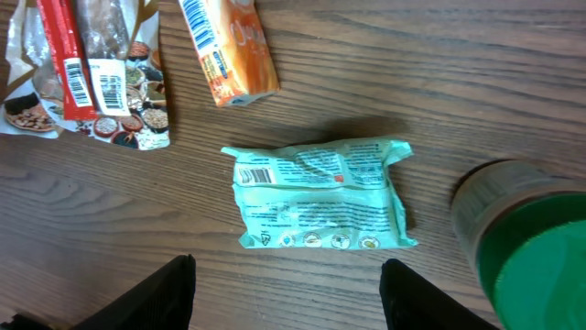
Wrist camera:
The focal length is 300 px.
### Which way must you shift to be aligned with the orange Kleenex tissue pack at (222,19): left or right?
Left for the orange Kleenex tissue pack at (222,19).

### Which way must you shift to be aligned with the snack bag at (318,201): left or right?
Right for the snack bag at (318,201).

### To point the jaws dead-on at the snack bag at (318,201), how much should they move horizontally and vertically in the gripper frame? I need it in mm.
Go 18 millimetres right and 32 millimetres down.

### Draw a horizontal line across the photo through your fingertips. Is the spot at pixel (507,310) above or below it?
In the photo, the spot at pixel (507,310) is below the fingertips.

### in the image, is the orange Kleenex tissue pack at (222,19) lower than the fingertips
No.

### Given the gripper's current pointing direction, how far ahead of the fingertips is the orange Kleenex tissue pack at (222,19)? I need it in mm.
99 millimetres in the pointing direction.

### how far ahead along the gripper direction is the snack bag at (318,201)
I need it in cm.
9.5 centimetres forward.

